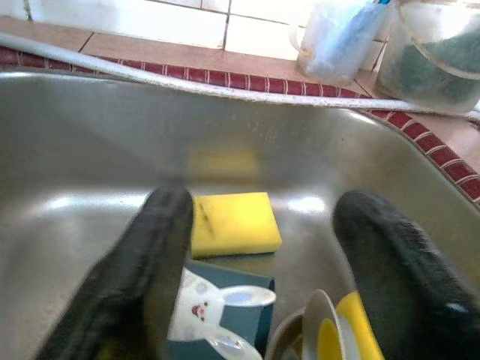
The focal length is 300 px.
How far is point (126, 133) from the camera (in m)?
0.287
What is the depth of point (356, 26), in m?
0.281
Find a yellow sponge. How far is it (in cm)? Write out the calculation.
Location: (234, 222)
Opposite edges: (234, 193), (237, 255)
Size in the image = √((237 - 234)² + (255 - 193)²) = 62 px
Actual size ≈ 6.9 cm
Depth = focal length × actual size / size in the image = 300 × 6.9 / 62 = 33.4 cm
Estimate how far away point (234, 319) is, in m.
0.199
